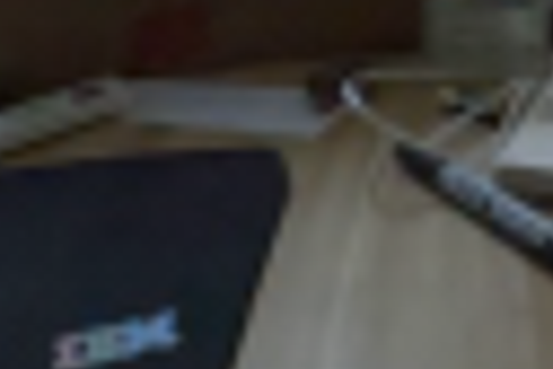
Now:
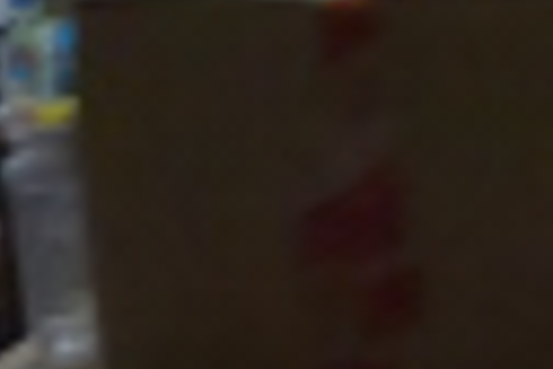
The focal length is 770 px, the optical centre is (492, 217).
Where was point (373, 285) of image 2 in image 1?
out of view
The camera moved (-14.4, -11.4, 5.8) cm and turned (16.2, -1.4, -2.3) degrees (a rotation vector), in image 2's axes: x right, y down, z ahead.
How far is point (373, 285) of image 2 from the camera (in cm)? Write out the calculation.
In image 1: out of view, so can't triangulate
Estimated depth ≈ 51.9 cm
